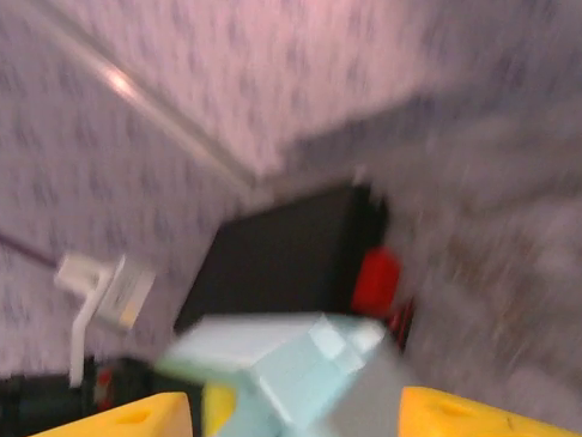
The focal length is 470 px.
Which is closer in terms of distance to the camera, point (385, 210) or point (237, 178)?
point (385, 210)

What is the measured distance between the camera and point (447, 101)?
0.59 metres

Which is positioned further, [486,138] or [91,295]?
[486,138]

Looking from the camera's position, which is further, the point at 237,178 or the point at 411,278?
the point at 237,178

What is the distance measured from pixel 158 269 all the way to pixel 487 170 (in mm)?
568

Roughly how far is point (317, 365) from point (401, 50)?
0.46 metres

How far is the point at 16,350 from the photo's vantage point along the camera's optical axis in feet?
2.20

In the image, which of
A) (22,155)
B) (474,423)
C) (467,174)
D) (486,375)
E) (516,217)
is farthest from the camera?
(22,155)

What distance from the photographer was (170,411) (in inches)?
3.16

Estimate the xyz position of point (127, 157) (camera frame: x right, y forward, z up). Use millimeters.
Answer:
(-284, 815, 106)

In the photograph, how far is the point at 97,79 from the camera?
798mm

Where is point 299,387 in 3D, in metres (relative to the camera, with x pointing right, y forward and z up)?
(0.003, 0.181, -0.066)

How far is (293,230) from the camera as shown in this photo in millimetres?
579

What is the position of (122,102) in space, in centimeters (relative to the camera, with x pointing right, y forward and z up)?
(-29.4, 82.1, 20.3)

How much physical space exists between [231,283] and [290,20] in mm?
339

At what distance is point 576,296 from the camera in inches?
14.06

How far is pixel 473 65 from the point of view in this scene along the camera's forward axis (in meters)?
0.53

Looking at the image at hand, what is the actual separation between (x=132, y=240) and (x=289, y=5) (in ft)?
1.52

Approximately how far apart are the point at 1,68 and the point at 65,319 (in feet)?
1.29

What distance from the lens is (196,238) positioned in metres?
0.88

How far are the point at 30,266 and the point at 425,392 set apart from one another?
74.3 centimetres

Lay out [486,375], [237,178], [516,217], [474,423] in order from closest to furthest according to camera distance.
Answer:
[474,423]
[486,375]
[516,217]
[237,178]

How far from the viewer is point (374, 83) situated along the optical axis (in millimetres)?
615
